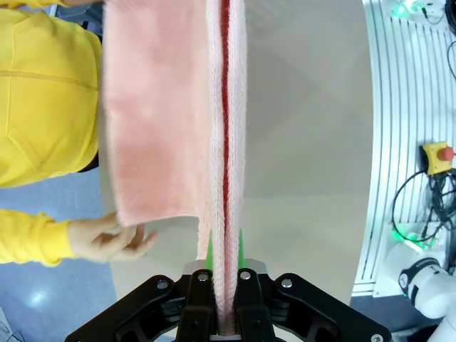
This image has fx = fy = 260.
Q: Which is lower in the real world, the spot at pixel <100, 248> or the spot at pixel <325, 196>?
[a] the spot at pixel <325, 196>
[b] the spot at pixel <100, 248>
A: a
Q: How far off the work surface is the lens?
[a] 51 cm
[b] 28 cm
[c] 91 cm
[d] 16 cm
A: a
